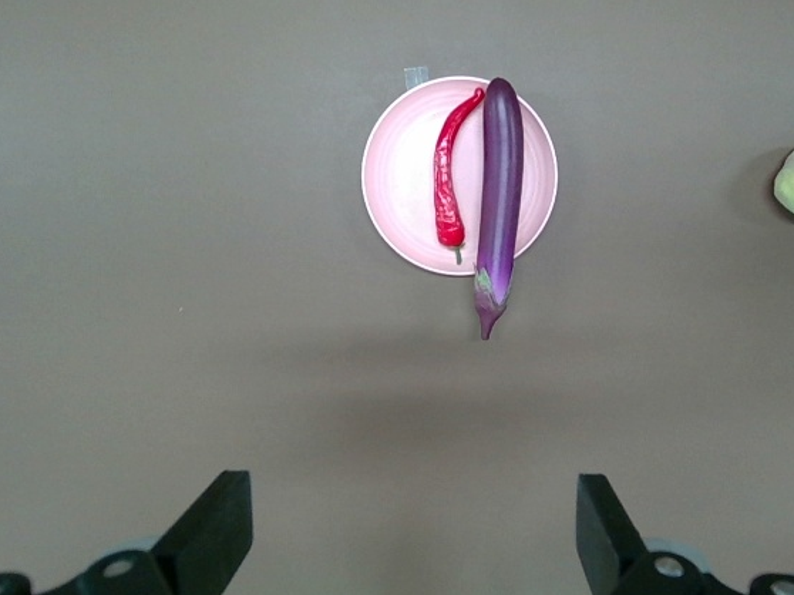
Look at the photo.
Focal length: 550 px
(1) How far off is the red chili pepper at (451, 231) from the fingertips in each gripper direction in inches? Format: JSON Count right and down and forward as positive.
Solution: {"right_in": 0.4, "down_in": -2.9, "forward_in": 15.7}
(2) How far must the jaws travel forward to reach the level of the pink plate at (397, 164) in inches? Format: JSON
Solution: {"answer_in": 16.2}
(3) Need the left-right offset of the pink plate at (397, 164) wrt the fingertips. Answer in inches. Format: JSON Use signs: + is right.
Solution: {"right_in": -1.8}
